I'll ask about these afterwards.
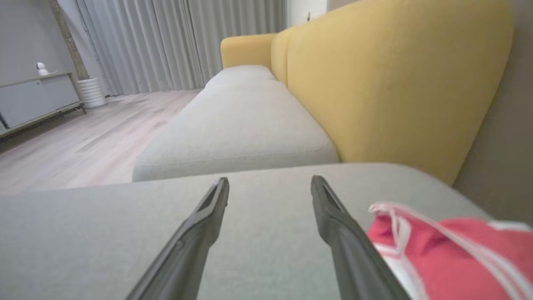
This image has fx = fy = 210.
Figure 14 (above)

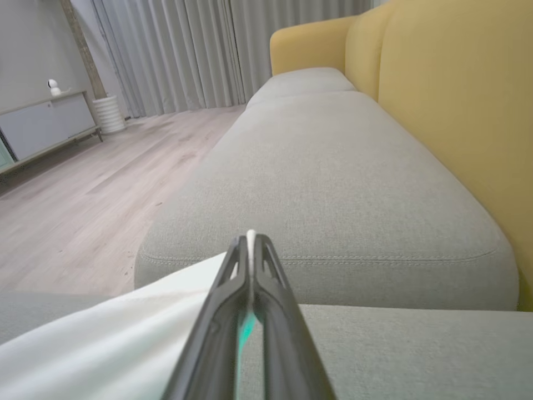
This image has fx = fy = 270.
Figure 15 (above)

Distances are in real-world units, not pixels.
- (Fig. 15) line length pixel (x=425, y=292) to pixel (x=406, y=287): 2.3 cm
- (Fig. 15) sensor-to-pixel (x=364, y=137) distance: 65.6 cm
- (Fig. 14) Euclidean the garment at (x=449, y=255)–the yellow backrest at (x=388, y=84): 37.7 cm
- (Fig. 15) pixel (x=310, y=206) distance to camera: 42.8 cm
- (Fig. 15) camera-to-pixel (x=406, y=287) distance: 34.3 cm
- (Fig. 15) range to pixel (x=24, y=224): 129.2 cm
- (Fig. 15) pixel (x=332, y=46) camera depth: 217.4 cm
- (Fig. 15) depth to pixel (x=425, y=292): 34.0 cm
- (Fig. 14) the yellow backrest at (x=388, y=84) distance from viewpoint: 42.2 cm
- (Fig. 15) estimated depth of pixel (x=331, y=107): 94.7 cm
